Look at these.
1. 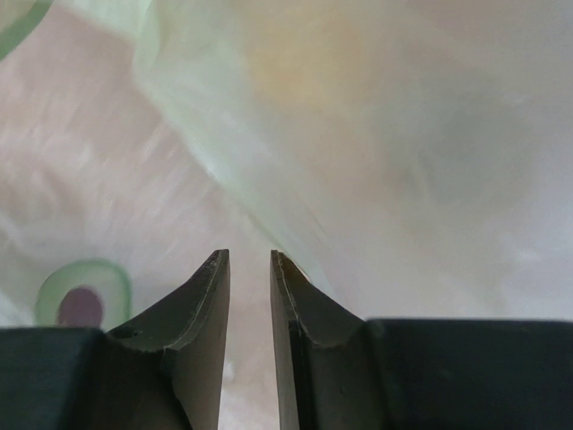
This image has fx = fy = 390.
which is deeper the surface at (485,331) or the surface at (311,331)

surface at (311,331)

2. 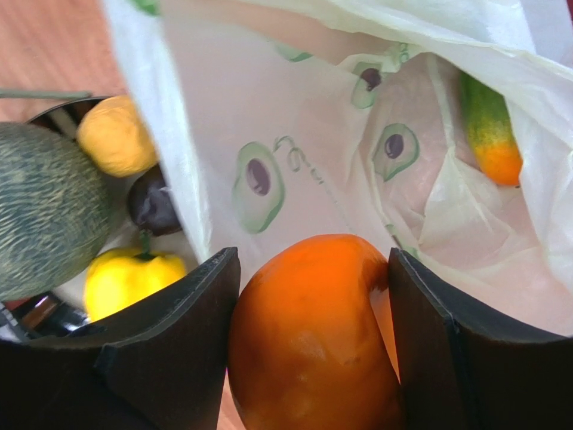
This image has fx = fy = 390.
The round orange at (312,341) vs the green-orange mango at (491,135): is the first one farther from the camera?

no

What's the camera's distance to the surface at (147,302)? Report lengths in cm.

9.5

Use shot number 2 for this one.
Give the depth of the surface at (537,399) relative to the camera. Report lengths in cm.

4.8

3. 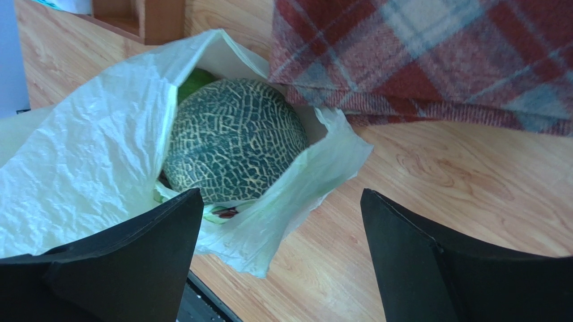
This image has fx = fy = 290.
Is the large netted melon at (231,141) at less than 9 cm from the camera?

no

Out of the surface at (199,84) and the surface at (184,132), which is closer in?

surface at (184,132)

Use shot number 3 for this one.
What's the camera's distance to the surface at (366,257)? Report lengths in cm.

28.5

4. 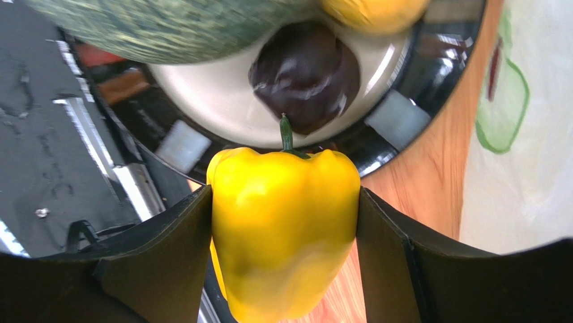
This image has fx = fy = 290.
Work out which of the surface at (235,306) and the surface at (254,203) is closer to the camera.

surface at (254,203)

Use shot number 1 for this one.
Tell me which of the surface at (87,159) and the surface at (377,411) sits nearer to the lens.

surface at (377,411)

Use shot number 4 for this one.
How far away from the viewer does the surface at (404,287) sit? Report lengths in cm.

7.9

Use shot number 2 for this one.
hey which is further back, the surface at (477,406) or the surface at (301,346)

surface at (301,346)

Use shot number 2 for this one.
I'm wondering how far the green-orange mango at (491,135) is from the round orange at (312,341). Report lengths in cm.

27.3

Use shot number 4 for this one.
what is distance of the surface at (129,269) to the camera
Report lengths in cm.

6.8

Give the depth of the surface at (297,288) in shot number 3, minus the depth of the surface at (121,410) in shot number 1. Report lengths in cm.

31.2

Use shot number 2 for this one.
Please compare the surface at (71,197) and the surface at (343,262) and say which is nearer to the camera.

surface at (343,262)

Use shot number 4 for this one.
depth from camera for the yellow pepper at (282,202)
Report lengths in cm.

11.2

